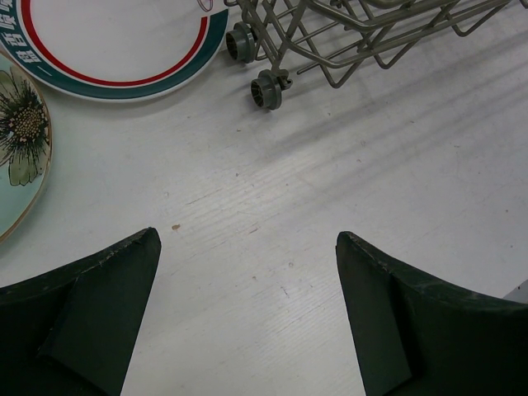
(1) If we only count the gripper's forward direction, how far is the plate at [97, 49] from the fingertips?
Solution: Approx. 20.5 cm
(2) Relative to the hand, does the plate at [97, 49] fall on the left or right?
Solution: Left
